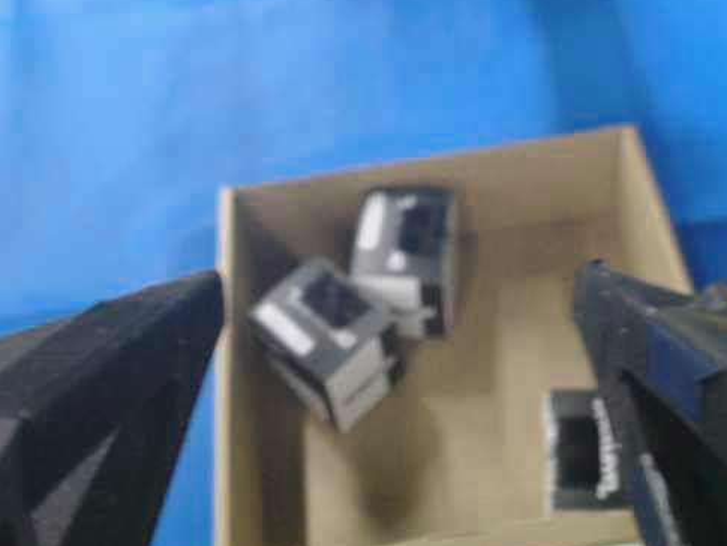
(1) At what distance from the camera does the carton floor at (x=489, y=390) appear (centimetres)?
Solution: 49.6 centimetres.
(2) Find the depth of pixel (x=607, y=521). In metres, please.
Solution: 0.387 metres.
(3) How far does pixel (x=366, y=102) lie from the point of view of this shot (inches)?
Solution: 24.7 inches.
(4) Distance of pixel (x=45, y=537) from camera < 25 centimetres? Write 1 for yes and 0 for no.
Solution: 1
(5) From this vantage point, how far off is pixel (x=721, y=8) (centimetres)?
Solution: 63.9 centimetres.
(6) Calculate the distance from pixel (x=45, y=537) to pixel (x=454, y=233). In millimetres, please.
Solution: 418 millimetres.
